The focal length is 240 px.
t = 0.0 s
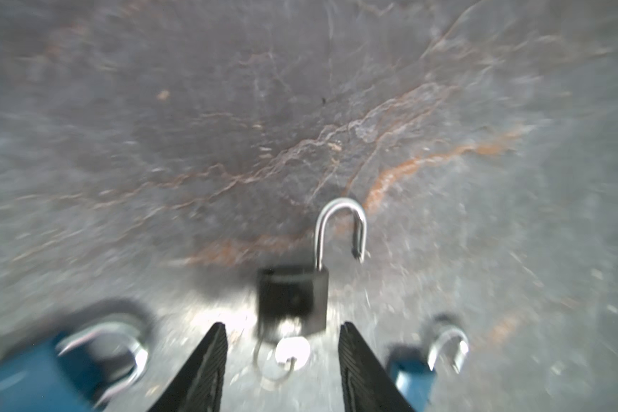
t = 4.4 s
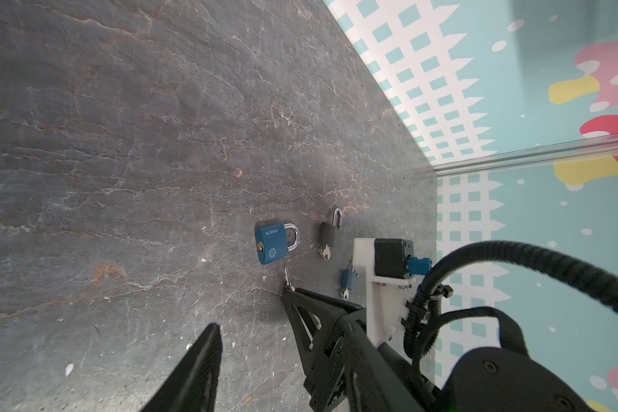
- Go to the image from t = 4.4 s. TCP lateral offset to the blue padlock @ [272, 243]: Left 0.7 centimetres
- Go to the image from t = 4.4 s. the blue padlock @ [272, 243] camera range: 26.4 centimetres
